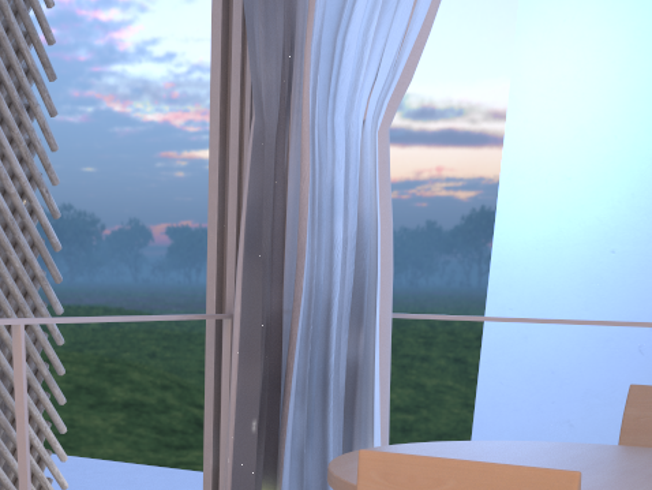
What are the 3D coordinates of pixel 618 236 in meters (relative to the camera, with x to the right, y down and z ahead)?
(1.87, 0.00, 8.16)

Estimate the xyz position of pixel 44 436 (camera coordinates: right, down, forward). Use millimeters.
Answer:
(-1115, 679, 4584)

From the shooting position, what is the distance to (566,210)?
833cm

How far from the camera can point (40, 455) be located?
14.7 feet

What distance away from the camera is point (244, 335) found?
2030mm

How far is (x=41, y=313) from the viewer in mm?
4525

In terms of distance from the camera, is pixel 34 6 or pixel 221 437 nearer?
pixel 221 437

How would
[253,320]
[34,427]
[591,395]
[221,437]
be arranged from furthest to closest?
[591,395] > [34,427] > [221,437] > [253,320]

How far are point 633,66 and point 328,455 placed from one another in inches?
256

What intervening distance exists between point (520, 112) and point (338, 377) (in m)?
6.61

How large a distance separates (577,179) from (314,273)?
21.0ft

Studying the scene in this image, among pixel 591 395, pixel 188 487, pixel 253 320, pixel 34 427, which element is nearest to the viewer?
pixel 253 320

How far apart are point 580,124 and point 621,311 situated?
1.17m

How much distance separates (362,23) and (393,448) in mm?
803

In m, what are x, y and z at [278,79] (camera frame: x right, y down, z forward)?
(-0.08, -0.24, 2.10)

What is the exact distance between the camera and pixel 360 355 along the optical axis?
2068 millimetres

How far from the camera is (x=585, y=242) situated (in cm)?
826

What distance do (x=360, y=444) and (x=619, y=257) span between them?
6.36 meters

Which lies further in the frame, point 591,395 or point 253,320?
point 591,395

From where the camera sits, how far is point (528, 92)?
8510 millimetres

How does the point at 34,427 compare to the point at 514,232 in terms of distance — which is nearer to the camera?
the point at 34,427

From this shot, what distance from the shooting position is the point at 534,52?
8.52 m

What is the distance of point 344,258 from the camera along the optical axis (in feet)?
6.94
